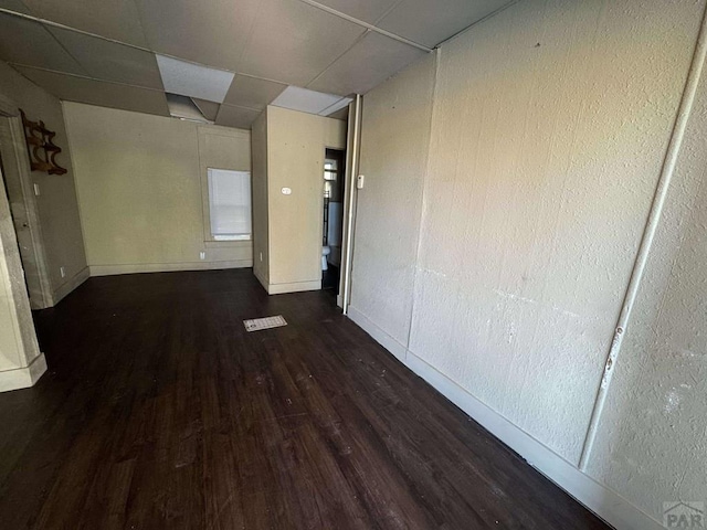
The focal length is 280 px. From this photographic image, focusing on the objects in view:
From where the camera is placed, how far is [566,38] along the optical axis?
4.33ft

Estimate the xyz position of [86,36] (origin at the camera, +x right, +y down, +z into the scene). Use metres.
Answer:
(-2.04, -1.75, 2.13)

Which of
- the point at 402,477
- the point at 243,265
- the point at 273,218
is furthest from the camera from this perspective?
the point at 243,265

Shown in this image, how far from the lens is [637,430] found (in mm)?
1186

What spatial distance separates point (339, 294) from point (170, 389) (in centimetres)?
208

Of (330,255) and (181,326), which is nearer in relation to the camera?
(181,326)

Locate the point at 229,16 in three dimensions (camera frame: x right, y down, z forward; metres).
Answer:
(-0.79, -1.58, 1.77)

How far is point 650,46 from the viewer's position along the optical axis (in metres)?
1.09

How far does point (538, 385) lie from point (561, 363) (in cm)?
19

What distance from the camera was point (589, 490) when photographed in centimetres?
133

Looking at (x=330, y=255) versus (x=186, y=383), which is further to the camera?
(x=330, y=255)

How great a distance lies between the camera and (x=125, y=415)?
5.67ft

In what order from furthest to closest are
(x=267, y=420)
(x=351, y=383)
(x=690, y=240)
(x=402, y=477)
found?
(x=351, y=383)
(x=267, y=420)
(x=402, y=477)
(x=690, y=240)

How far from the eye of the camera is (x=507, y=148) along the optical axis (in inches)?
62.8

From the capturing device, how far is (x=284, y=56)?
225 centimetres

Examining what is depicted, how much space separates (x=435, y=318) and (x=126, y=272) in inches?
195

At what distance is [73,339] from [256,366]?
1.79 meters

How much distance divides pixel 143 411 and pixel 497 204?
2.55 m

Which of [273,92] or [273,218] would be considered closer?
[273,92]

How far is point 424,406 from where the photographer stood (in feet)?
6.43

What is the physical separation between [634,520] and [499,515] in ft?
1.79

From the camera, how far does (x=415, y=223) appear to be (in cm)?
228

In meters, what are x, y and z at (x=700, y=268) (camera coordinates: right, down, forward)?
(1.26, 0.01, 1.01)
